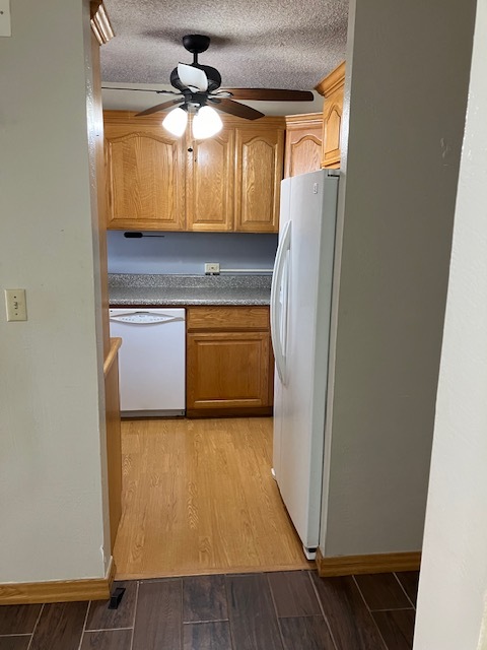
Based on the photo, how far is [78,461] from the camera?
1945 millimetres

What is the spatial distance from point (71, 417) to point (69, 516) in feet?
1.32

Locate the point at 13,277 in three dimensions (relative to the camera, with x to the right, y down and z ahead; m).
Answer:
(-0.80, -0.17, 1.79)

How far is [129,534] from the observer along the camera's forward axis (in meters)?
2.46

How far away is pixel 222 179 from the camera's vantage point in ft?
12.9

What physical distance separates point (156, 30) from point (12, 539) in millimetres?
2634

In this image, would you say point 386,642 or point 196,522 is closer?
point 386,642

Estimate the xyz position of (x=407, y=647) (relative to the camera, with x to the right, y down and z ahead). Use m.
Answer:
(0.58, 1.15, 1.83)

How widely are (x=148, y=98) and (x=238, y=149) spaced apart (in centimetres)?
89

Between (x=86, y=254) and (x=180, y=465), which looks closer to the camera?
(x=86, y=254)

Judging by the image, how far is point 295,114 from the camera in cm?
423

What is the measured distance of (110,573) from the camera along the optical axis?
81.7 inches

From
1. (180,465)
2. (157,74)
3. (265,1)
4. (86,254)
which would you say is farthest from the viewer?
(157,74)

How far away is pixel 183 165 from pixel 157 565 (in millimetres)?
2784

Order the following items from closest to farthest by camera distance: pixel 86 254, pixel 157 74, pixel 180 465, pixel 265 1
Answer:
1. pixel 86 254
2. pixel 265 1
3. pixel 180 465
4. pixel 157 74

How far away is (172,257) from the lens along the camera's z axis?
14.3 ft

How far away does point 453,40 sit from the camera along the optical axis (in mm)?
1854

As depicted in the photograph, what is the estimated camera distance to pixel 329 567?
86.4 inches

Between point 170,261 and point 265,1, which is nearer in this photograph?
point 265,1

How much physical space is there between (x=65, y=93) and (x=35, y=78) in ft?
0.34

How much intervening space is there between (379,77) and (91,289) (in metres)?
1.29

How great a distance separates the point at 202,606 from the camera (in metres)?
2.01

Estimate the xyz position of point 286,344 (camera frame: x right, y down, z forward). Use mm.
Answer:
(217, 100, 2580)
